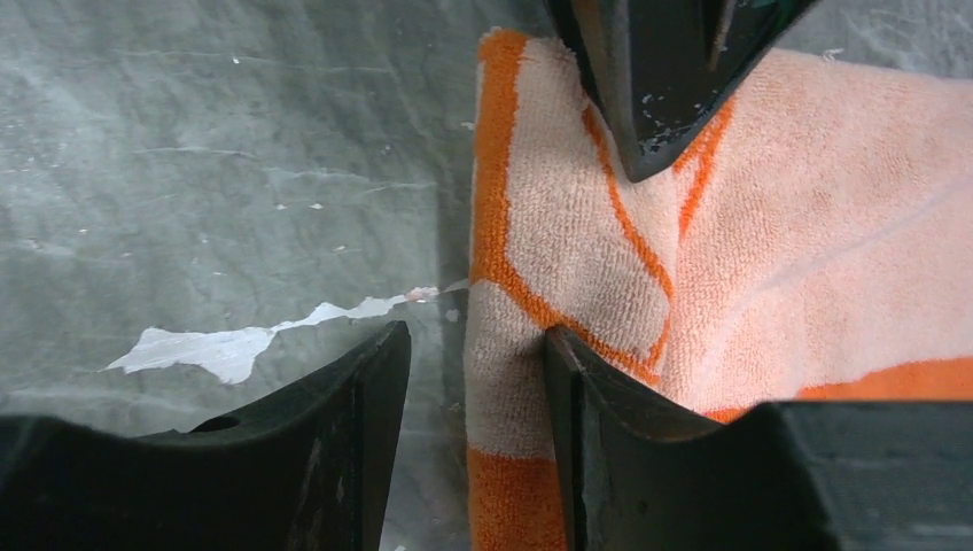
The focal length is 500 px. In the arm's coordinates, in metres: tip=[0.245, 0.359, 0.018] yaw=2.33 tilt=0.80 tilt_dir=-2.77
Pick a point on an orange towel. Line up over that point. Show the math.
Orange towel: at (759, 274)
Where the gripper would land: (476, 335)
Offset right in the image ≈ 0.097 m
Offset up in the image ≈ 0.015 m
Image right, in the arm's axes = (cos(yaw), sin(yaw)) = (cos(2.33), sin(2.33)) = (-0.688, 0.725)
Image up, in the arm's axes = (-sin(yaw), cos(yaw)) = (-0.725, -0.688)
Move = offset right * image right + offset up * image up = 0.097 * (-0.688, 0.725) + 0.015 * (-0.725, -0.688) = (-0.078, 0.060) m
Goal = tip + move = (0.245, 0.359) + (-0.078, 0.060) = (0.167, 0.419) m
Length of the move = sqrt((-0.078)^2 + 0.060^2) = 0.098 m
Lined up to begin with (within 0.02 m)? 0.098 >= 0.02, so no
